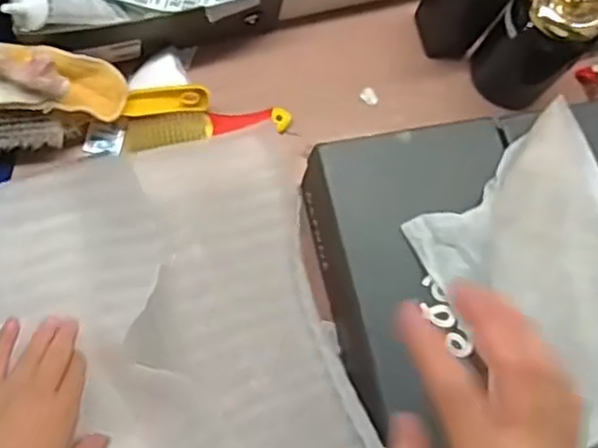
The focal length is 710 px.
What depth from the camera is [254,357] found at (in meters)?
0.542

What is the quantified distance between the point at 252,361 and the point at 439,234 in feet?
0.572

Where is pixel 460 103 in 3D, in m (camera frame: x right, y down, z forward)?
(0.160, -0.126, 0.734)

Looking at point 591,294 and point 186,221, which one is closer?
point 591,294

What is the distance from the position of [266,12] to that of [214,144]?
17.0 centimetres

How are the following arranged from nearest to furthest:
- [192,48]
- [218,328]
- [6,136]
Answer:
[218,328] → [6,136] → [192,48]

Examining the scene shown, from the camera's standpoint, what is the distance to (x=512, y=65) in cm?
70.0

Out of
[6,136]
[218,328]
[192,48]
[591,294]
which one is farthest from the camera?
[192,48]

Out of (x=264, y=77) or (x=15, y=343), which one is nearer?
(x=15, y=343)

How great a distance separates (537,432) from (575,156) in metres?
0.296

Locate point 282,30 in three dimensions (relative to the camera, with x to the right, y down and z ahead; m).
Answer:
(-0.019, -0.206, 0.734)

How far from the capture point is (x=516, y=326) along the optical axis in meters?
0.352

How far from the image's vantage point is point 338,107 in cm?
72.8

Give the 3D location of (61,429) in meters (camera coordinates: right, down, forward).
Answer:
(-0.162, 0.137, 0.481)

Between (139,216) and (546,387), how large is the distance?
11.81 inches

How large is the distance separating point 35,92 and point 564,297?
430 millimetres

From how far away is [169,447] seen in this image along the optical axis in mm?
509

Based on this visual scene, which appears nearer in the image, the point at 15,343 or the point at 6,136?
the point at 15,343

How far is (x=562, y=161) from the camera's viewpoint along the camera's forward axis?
56.2cm

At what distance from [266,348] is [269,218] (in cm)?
10.2

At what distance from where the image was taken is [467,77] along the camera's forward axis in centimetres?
73.8

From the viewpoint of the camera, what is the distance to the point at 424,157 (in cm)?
60.1

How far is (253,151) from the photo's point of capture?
0.588 meters
